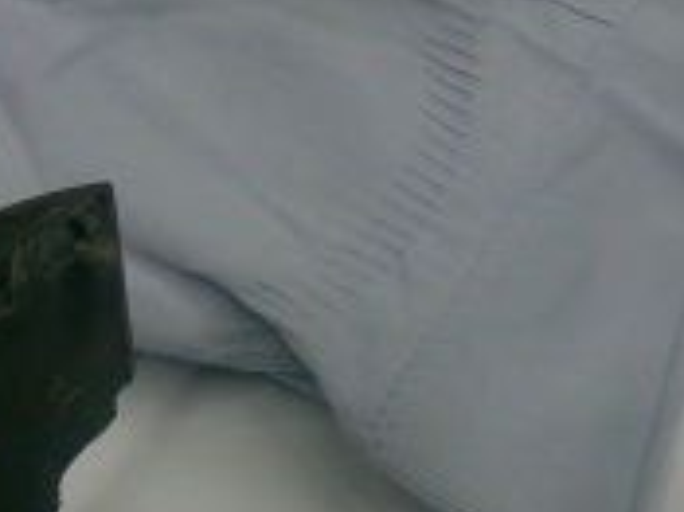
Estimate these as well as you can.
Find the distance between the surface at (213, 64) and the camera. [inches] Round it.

Looks like 10 in.

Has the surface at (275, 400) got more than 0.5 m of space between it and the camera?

nope

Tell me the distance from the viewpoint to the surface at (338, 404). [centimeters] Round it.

Maybe 19 cm.

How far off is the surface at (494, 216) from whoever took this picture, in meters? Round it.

That's 0.21 m.

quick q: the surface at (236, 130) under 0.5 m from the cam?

yep

